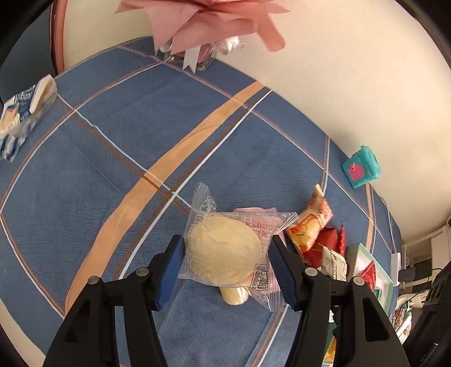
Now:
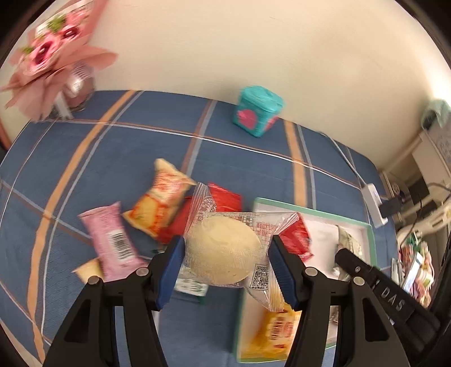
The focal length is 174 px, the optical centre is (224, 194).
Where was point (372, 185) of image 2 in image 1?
[399, 253]
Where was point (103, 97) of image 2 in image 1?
[228, 70]
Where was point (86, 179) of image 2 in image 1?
[228, 161]
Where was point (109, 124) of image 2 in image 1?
[248, 109]
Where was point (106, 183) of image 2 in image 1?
[254, 179]
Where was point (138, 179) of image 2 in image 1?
[287, 190]
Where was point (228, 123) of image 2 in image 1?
[339, 166]
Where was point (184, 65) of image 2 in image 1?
[323, 94]
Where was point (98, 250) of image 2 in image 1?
hidden
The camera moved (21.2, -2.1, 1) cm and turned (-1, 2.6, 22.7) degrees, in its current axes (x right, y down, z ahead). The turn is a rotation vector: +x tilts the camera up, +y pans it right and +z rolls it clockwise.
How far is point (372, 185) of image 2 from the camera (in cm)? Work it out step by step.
In image 1: (399, 253)
Lens distortion: too large to triangulate
Depth by eye ~ 35.2 cm
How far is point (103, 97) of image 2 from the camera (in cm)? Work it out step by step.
In image 1: (228, 70)
Lens distortion: too large to triangulate
Depth by eye ~ 33.8 cm
